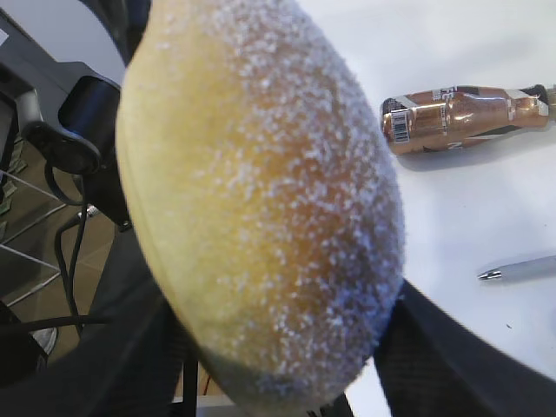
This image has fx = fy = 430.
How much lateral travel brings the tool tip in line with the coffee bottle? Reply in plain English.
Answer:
Laterally, the coffee bottle lies away from the gripper tips by 170 millimetres right.
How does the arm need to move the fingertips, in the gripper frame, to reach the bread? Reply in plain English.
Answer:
Relative to the jaws and in their own frame, the bread is 3 millimetres left, 41 millimetres up and 28 millimetres back.
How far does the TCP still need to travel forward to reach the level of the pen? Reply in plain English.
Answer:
The approach depth from the fingertips to the pen is about 162 millimetres.
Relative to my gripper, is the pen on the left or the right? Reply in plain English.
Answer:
The pen is positioned to the gripper's right.
